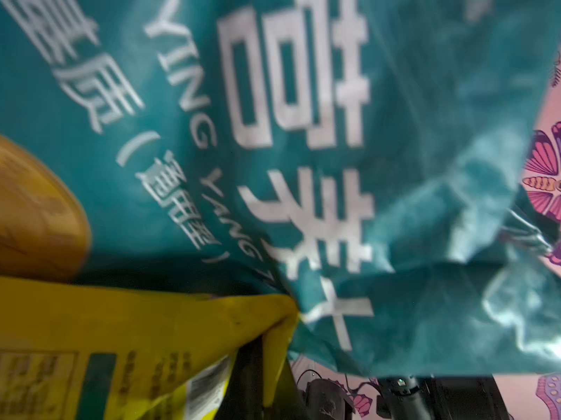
Operator: Depth estimate for pixel (374, 144), please. (Unit: mm) A rough figure will do. Leave out the unit.
Robot: 50
Operator: how far apart pixel (472, 371) and pixel (371, 88)
(Unit: mm) A rough figure will do. Leave out the unit.
Robot: 81
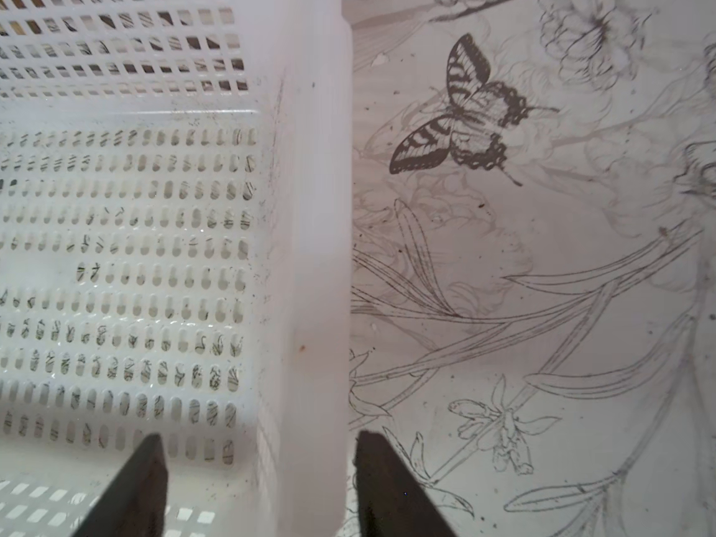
Operator: Depth estimate for pixel (526, 174), please. (Unit: mm) A rough figure will do. Leave out the unit.
Robot: 244
Operator: how far apart pixel (218, 9) and pixel (540, 378)
(Unit: mm) A rough figure will do. Leave out the unit.
Robot: 222
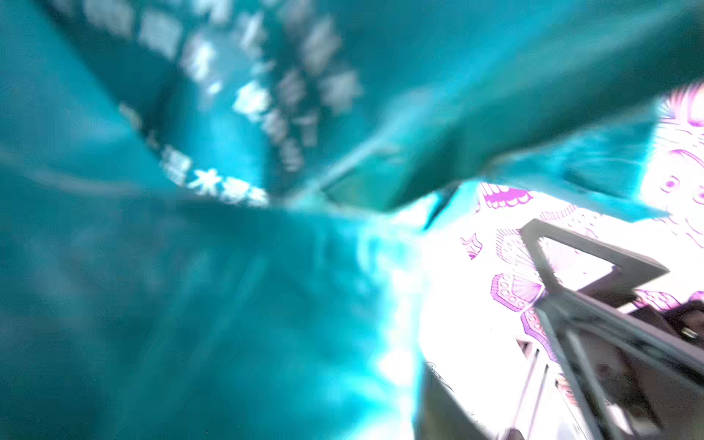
Operator: Depth estimate for pixel (541, 415), please. (Unit: mm) A rough figure will do. Leave out the unit.
Robot: 392
Operator: how far apart pixel (612, 281) and pixel (541, 415)
(Unit: mm) A rough figure will do. Leave out the unit.
Robot: 378
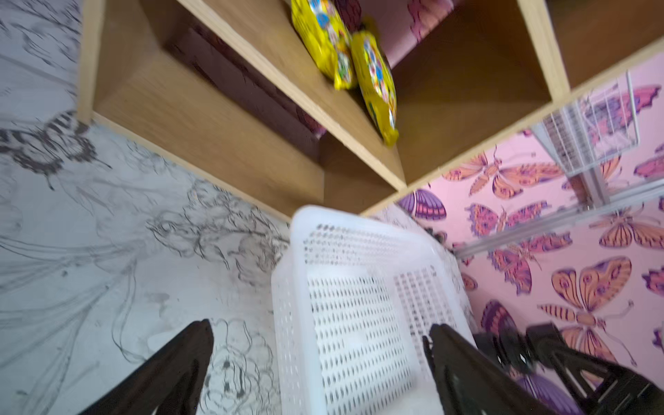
Operator: Depth estimate for pixel (593, 246), please. (Unit: mm) A rough figure will do. Leave out the unit.
Robot: 635
Operator: how far apart pixel (134, 26) and pixel (593, 246)
(Unit: mm) A rough figure will do. Leave out the unit.
Robot: 1046
